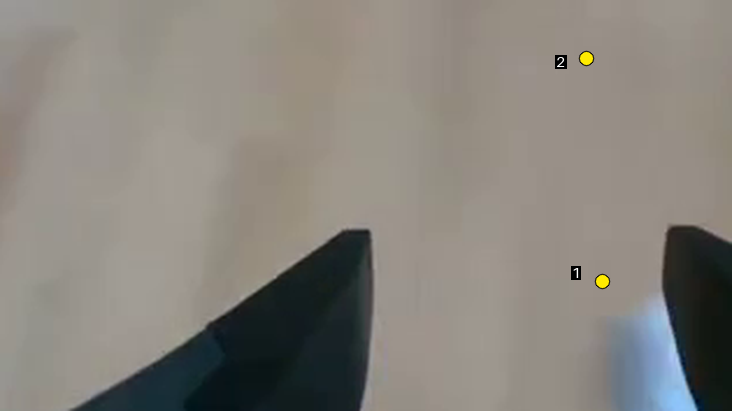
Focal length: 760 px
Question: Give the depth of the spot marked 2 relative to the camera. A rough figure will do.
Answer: 39 cm

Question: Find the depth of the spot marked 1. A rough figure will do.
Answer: 35 cm

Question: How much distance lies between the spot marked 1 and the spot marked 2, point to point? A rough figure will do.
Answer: 12 cm

